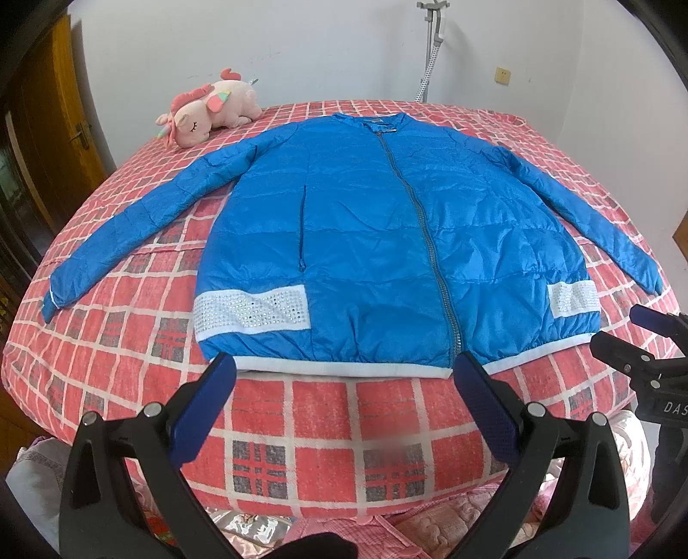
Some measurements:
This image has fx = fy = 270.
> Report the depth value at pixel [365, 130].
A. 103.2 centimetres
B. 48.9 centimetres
B
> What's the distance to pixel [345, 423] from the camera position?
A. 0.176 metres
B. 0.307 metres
A
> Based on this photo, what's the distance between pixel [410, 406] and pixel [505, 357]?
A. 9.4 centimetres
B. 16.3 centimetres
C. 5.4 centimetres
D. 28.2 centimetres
A
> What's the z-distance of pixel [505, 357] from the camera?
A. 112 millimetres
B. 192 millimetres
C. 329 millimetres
B
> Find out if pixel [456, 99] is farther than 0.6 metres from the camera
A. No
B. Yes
B
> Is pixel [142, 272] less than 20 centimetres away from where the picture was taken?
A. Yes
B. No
B
